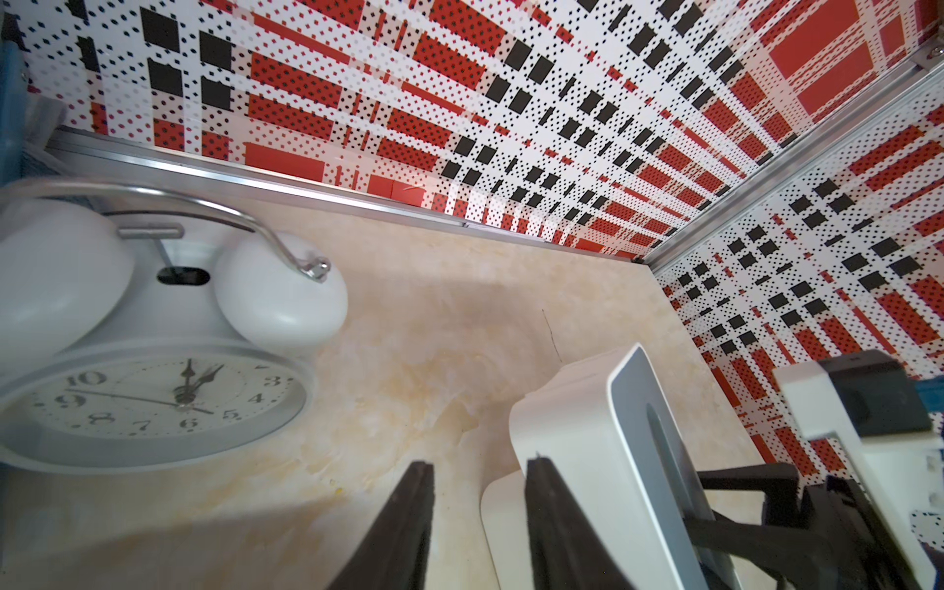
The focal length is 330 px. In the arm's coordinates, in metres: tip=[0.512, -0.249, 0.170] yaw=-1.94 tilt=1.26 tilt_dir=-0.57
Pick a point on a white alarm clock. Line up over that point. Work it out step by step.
White alarm clock: at (165, 316)
Where the gripper would land: (340, 547)
Offset right in the image ≈ -0.098 m
Offset up in the image ≈ 0.043 m
Image right, in the arm's axes = (cos(yaw), sin(yaw)) = (cos(-1.94), sin(-1.94)) = (-0.361, -0.933)
Image up, in the arm's axes = (-sin(yaw), cos(yaw)) = (0.933, -0.361)
Move = offset right * image right + offset up * image up = -0.098 * (-0.361, -0.933) + 0.043 * (0.933, -0.361) = (0.075, 0.076) m
New position = tip + move = (0.512, -0.249) + (0.075, 0.076) = (0.587, -0.173) m
Distance to move = sqrt(0.075^2 + 0.076^2) = 0.107 m
Already lined up (within 0.02 m)? 0.107 >= 0.02, so no
